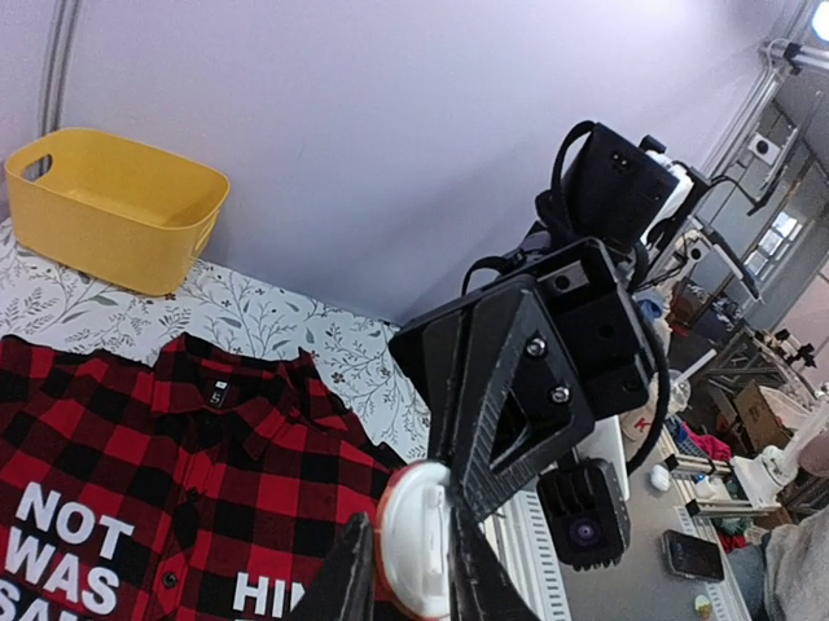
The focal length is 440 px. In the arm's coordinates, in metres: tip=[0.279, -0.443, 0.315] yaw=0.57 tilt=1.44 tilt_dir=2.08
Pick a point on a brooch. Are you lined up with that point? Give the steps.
Brooch: at (417, 536)
Where the gripper would land, going straight down: (412, 527)
Error right in the image: about 0.002 m
Error up in the image: about -0.001 m
Image right, in the arm's axes = (cos(yaw), sin(yaw)) = (cos(0.57), sin(0.57)) = (0.842, 0.540)
Image up, in the arm's axes = (-sin(yaw), cos(yaw)) = (-0.540, 0.842)
Move = error right * image right + error up * image up = 0.002 * (0.842, 0.540) + (-0.001) * (-0.540, 0.842) = (0.002, 0.000) m
Goal = tip + move = (0.279, -0.443) + (0.002, 0.000) = (0.281, -0.443) m
Distance to move = sqrt(0.002^2 + 0.000^2) = 0.002 m
Lined up (within 0.02 m)? 0.002 < 0.02, so yes
